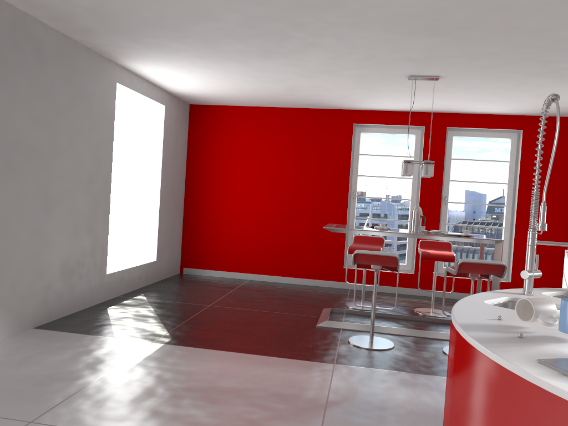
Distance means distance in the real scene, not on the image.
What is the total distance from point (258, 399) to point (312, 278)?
424cm

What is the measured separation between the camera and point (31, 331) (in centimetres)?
416

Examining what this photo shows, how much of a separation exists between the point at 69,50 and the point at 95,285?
2.36 meters

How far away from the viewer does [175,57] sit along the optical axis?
493 cm

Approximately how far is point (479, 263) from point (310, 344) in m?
1.58

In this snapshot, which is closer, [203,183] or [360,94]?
[360,94]

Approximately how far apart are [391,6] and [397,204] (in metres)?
4.13

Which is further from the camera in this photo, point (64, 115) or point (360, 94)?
point (360, 94)

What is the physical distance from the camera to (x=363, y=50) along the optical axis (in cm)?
433

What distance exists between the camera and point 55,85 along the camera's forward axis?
4.33m

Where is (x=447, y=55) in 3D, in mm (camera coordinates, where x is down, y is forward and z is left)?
(-1381, 4320, -1439)

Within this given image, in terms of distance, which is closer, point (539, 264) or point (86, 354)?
point (86, 354)

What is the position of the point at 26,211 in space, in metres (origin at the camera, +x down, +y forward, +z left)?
(-0.01, 4.07, 2.13)

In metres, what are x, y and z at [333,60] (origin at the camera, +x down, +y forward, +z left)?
(-1.45, 4.70, -0.47)

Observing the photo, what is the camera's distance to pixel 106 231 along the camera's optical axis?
17.6 ft

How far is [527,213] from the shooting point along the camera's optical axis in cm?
674

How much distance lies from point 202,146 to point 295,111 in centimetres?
151

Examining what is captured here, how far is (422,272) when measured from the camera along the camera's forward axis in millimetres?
6991

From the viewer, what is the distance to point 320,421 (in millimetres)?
2817

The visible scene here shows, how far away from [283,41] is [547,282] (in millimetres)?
5012

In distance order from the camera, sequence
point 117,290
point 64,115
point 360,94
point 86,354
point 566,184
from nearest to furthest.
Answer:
point 86,354, point 64,115, point 117,290, point 360,94, point 566,184

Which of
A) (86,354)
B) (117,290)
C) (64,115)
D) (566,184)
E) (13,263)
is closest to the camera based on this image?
(86,354)

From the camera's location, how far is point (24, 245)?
408 cm
